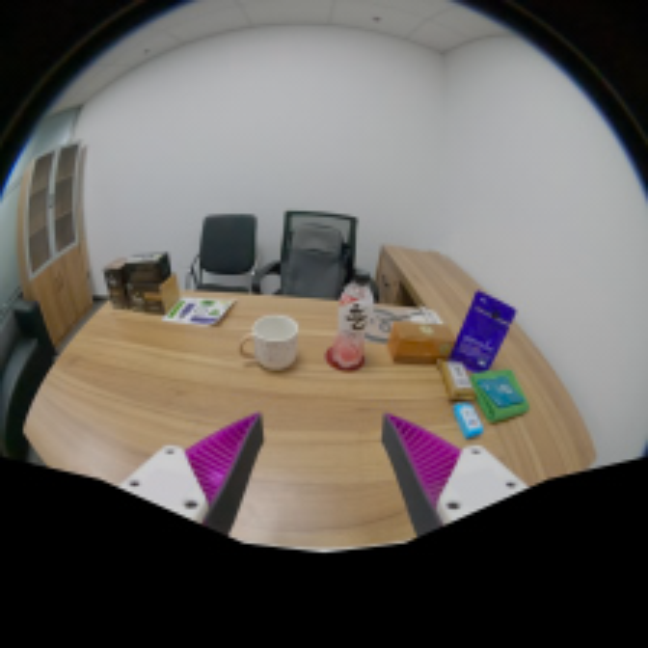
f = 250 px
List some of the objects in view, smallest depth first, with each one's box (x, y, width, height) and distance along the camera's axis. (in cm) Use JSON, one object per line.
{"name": "small blue packet", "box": [454, 402, 29, 38], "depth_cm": 42.1}
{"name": "pink drink bottle", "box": [333, 272, 40, 98], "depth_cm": 45.2}
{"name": "small blue packet", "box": [477, 376, 47, 32], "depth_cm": 47.4}
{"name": "purple pouch", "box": [451, 292, 64, 78], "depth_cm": 52.9}
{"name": "orange-brown box", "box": [388, 321, 66, 43], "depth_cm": 54.2}
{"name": "dark brown box", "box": [124, 252, 47, 32], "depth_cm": 55.1}
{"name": "white mug", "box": [240, 315, 58, 55], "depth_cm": 55.4}
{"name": "dark brown box", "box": [104, 257, 26, 53], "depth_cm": 55.5}
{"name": "dark brown box", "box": [127, 275, 52, 40], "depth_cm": 60.0}
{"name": "black office chair", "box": [252, 211, 104, 87], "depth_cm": 128.7}
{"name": "black office chair", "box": [191, 214, 66, 78], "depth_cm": 146.6}

